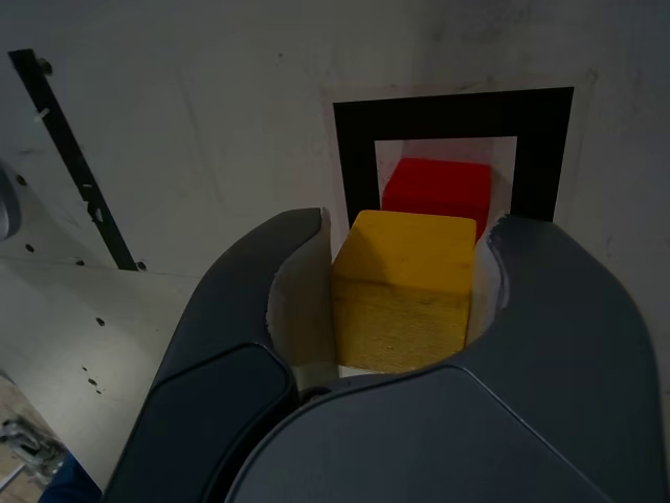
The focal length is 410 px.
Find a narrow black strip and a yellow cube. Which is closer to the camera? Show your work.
Narrow black strip: pixel (24, 60), depth ≈ 23.1 cm
Yellow cube: pixel (403, 264), depth ≈ 10.9 cm
Depths: 10.9 < 23.1
Answer: yellow cube
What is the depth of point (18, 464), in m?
2.73
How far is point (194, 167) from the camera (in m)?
0.23
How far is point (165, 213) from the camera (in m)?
0.26
